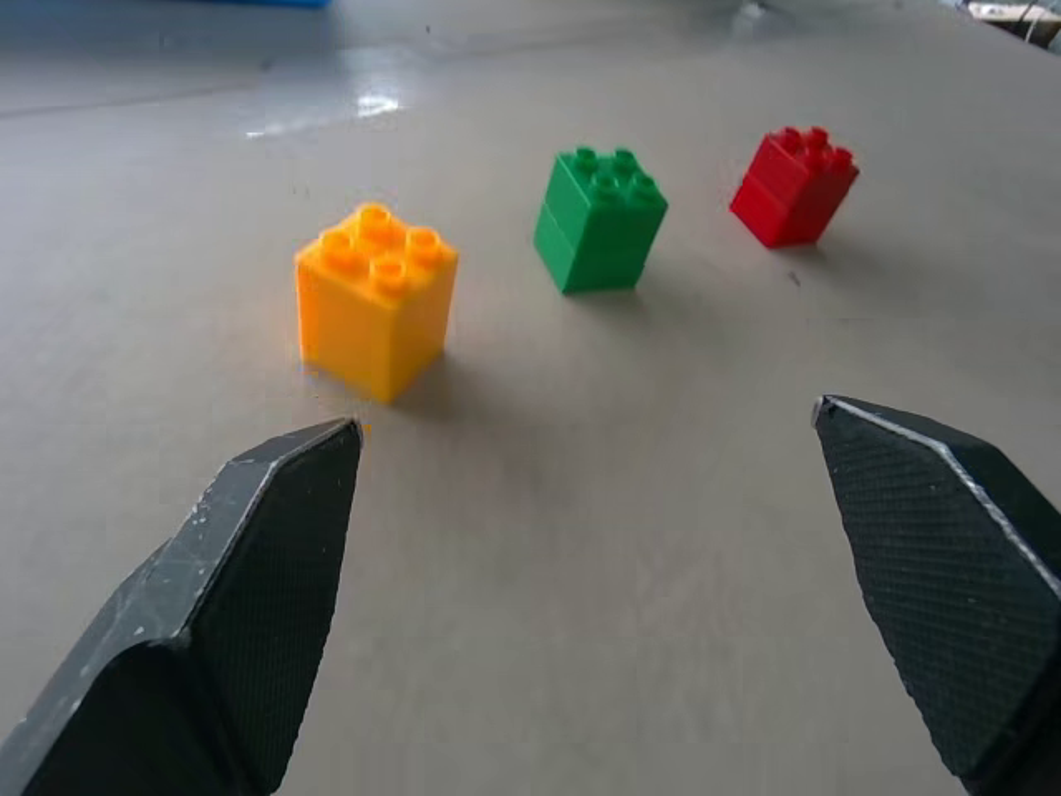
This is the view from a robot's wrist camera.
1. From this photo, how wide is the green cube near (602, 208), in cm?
4 cm
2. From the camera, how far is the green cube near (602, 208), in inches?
8 in
